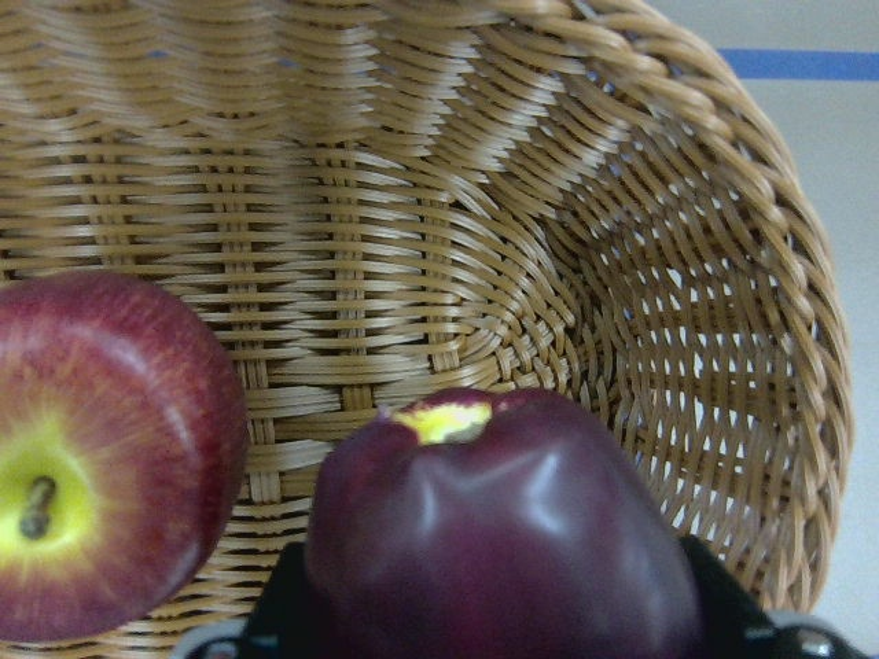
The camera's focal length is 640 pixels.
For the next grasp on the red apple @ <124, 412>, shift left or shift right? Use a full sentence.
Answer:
The red apple @ <124, 412> is positioned to the gripper's left.
